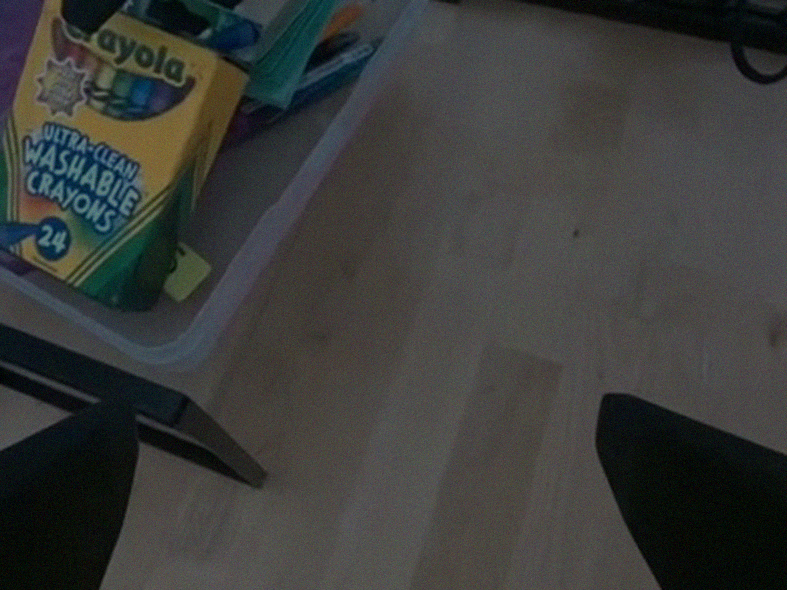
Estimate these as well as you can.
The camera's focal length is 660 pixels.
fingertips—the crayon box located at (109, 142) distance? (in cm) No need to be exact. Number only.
18

